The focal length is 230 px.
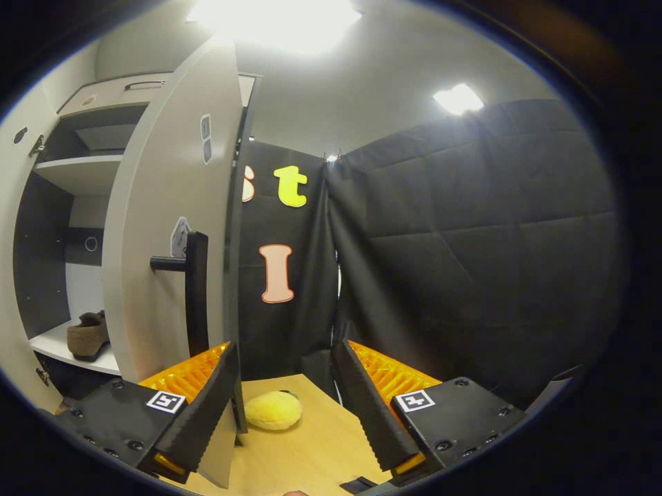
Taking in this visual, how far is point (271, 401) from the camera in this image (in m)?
0.473

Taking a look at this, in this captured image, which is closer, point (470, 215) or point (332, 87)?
point (470, 215)

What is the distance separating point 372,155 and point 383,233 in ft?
1.556

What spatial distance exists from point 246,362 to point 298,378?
0.852ft

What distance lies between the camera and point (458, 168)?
0.705 m

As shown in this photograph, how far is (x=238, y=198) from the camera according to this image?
0.331 meters

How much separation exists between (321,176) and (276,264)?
2.172ft

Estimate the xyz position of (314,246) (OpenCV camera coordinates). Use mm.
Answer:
(-83, -6, 1140)

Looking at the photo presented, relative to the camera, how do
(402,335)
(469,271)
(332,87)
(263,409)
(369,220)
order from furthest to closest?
(332,87) > (369,220) > (402,335) > (469,271) > (263,409)

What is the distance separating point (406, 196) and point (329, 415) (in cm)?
97.1

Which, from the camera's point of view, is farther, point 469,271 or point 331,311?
point 331,311

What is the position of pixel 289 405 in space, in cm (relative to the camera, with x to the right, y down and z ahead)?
(-9.1, 51.2, 47.3)

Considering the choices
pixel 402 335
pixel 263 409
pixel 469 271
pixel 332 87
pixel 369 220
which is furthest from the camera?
pixel 332 87

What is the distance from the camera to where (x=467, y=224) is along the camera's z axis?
2.207 feet

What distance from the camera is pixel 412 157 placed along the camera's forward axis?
86.6cm

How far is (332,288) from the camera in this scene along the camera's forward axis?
1.129 m

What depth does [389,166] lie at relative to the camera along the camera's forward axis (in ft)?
3.114

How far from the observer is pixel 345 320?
107.2 cm

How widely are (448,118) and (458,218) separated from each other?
54.1cm

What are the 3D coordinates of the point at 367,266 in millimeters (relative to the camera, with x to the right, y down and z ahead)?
(171, 97, 1000)

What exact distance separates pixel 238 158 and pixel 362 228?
0.750 meters

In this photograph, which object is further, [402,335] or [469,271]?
[402,335]

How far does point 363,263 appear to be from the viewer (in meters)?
1.019
